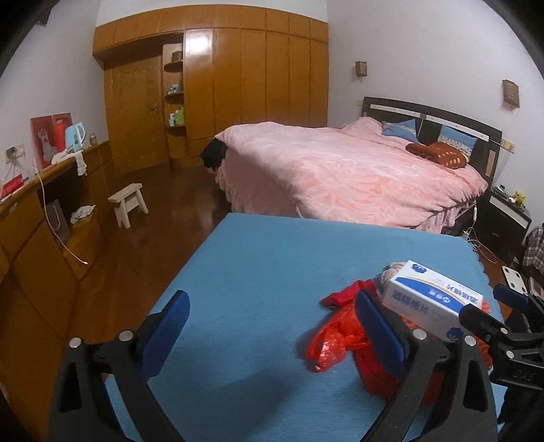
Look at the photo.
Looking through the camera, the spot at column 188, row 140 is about 97 inches away.
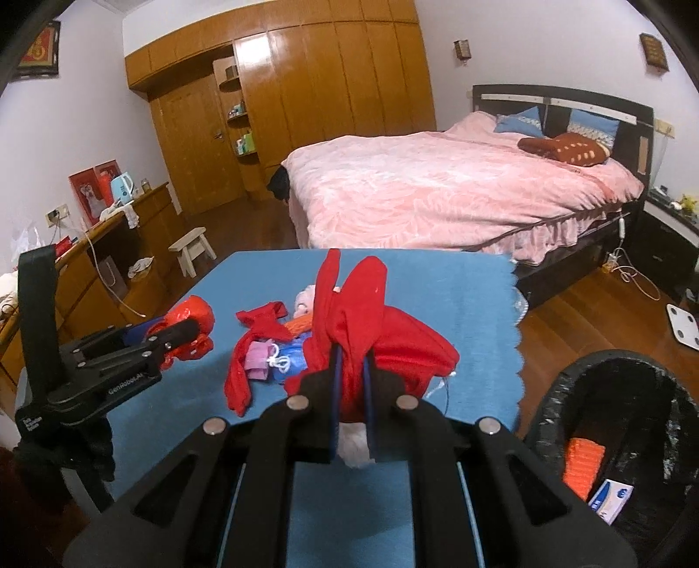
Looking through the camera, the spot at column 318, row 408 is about 3 inches away.
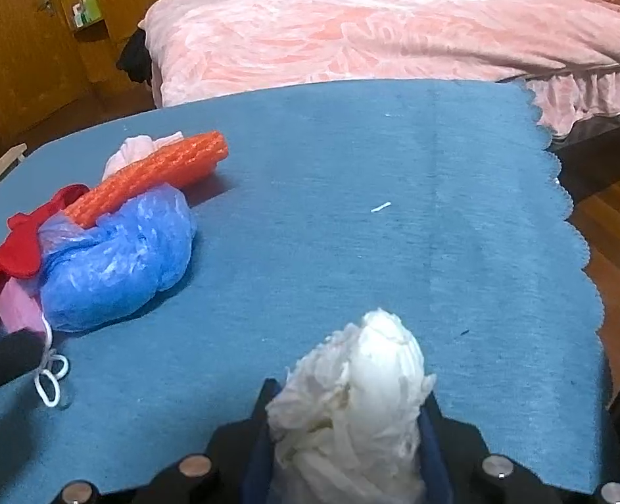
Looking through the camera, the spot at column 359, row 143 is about 10 inches away.
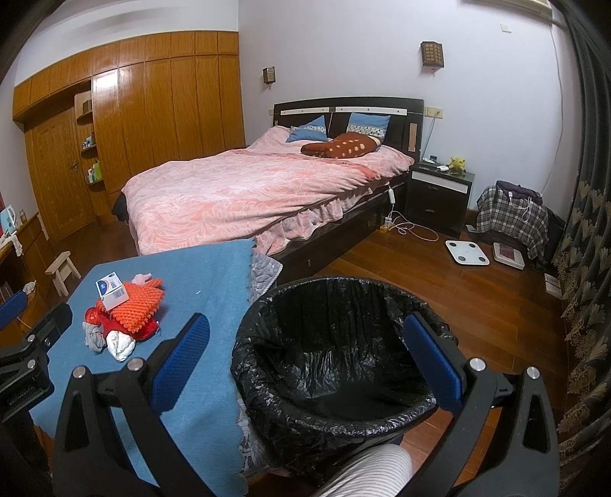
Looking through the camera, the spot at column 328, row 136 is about 86 inches away.
